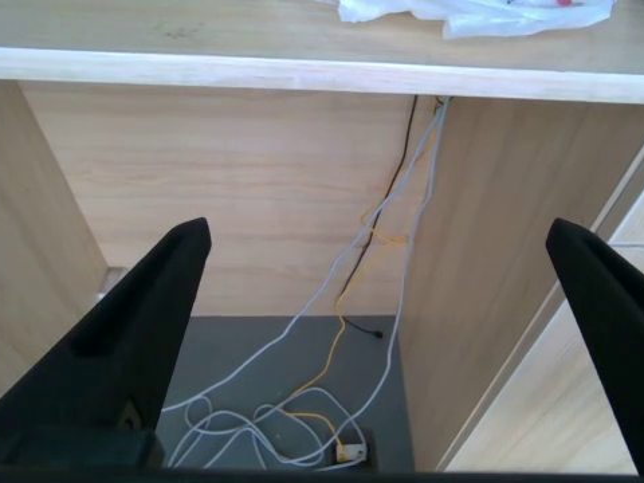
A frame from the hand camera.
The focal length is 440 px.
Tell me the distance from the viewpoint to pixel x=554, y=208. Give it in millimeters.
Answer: 435 mm
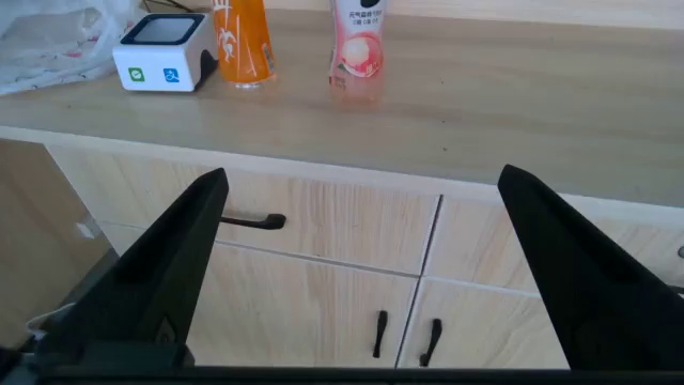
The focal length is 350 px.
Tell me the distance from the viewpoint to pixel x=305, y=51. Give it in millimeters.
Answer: 537 mm
